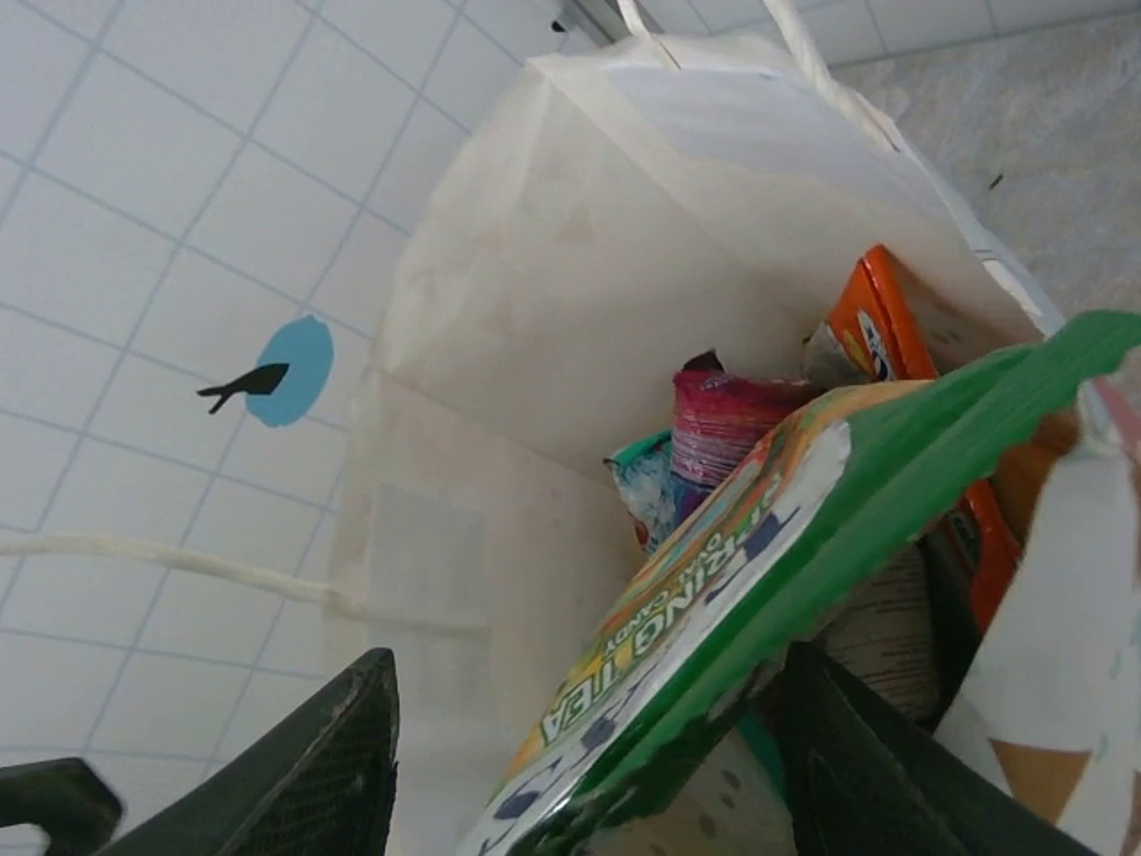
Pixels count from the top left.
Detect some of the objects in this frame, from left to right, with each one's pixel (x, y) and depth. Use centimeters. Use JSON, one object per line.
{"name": "white paper bag", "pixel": [633, 209], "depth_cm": 24.3}
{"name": "blue plastic packet", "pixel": [640, 469], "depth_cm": 24.6}
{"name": "pink plastic packet", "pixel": [719, 416], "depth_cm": 21.5}

